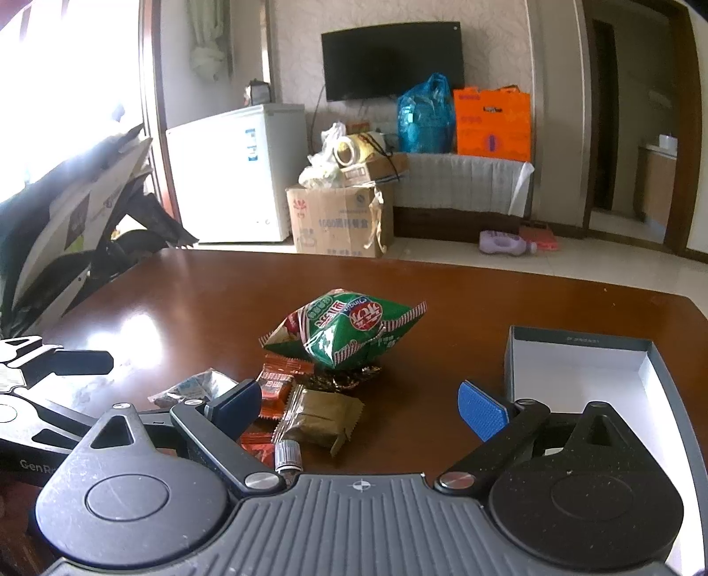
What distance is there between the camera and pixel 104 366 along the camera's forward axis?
0.197 m

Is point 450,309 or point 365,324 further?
point 450,309

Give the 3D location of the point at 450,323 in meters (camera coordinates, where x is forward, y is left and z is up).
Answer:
(0.384, -0.106, -0.027)

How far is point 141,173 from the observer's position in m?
0.974

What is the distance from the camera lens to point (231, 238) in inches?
83.39

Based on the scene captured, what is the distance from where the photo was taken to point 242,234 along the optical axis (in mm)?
2067

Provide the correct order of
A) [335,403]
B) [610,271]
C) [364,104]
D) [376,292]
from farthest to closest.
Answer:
[364,104]
[610,271]
[376,292]
[335,403]

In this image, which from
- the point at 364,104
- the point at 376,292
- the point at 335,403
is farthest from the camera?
the point at 364,104

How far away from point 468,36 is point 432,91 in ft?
1.955

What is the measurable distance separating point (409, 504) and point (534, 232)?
2.112 metres

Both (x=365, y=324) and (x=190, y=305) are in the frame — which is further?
(x=190, y=305)

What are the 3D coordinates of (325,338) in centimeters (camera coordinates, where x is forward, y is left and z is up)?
(27.4, 3.1, -3.1)

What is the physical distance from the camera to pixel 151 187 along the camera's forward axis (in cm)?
205.8

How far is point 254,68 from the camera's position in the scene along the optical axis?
2.042m

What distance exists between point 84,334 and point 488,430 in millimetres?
591

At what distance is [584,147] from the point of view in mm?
1624

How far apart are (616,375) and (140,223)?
5.328 feet

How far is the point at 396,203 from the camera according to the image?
1889mm

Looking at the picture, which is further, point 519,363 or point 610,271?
point 610,271

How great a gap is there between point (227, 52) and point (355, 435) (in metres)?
2.972

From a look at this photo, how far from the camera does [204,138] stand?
1759 mm

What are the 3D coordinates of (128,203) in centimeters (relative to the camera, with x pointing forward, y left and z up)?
(97.5, 88.7, 37.0)

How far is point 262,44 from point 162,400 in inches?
106.46
